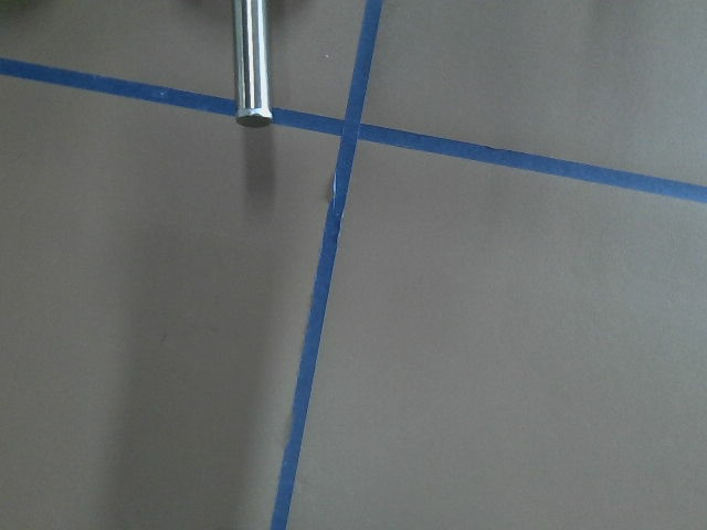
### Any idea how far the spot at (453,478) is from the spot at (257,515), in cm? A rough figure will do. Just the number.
13

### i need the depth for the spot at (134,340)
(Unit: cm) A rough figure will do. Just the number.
32

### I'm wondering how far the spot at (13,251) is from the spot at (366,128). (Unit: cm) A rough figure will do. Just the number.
23

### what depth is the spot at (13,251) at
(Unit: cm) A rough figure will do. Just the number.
32

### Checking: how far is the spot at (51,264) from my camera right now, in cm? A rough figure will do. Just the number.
32

